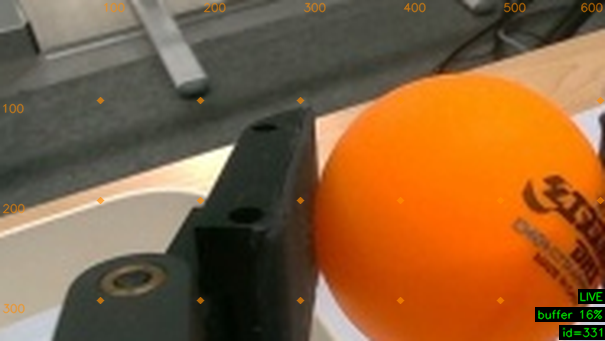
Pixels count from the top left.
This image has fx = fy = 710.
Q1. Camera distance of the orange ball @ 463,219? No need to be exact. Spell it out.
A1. Four inches

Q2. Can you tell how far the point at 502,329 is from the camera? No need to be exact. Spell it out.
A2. Four inches

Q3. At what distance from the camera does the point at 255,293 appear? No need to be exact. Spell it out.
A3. Three inches

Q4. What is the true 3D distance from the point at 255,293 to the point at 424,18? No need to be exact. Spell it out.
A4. Seventy-five inches

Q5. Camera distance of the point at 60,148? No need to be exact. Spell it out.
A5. Sixty-two inches

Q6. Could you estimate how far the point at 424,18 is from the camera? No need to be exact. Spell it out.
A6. Seventy-five inches

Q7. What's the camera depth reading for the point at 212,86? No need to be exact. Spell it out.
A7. Sixty-seven inches

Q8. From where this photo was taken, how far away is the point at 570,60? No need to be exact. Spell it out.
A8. Twenty-three inches

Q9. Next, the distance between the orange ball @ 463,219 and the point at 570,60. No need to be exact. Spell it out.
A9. Twenty-one inches

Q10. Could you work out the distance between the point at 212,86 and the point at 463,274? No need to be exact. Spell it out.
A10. Sixty-five inches

